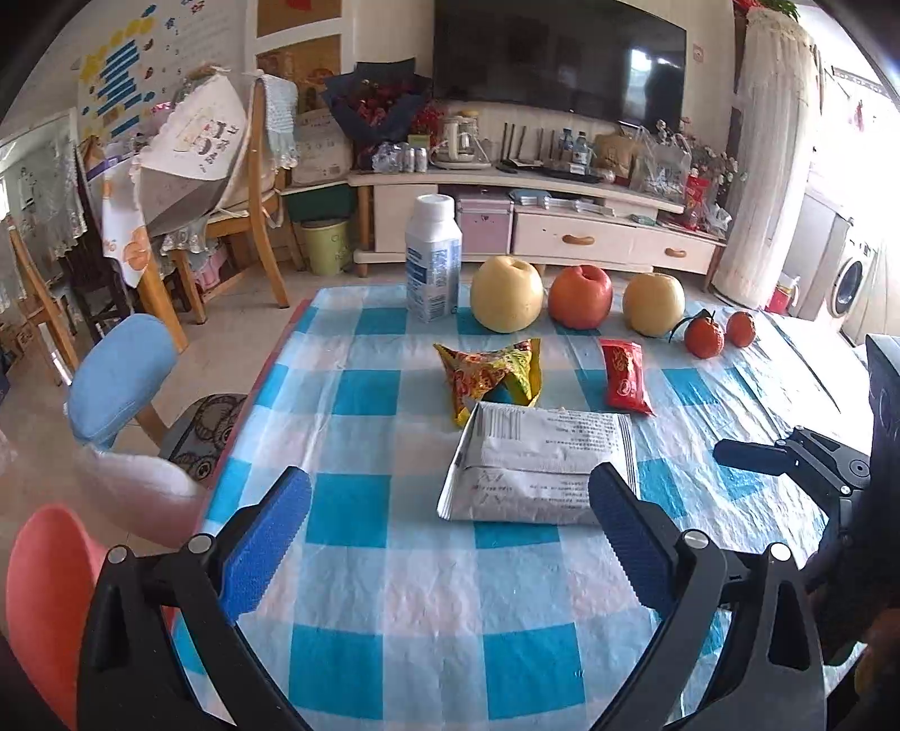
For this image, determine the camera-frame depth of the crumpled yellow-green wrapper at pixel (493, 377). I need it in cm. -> 27.0 centimetres.
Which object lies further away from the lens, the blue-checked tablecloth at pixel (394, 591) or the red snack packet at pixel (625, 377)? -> The red snack packet is the more distant one.
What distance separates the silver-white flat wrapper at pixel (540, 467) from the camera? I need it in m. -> The camera is 0.219 metres from the silver-white flat wrapper at pixel (540, 467).
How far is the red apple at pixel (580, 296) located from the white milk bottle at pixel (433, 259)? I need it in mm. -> It's about 159 millimetres.
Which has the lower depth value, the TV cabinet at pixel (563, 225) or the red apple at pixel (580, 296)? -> The red apple, it seems.
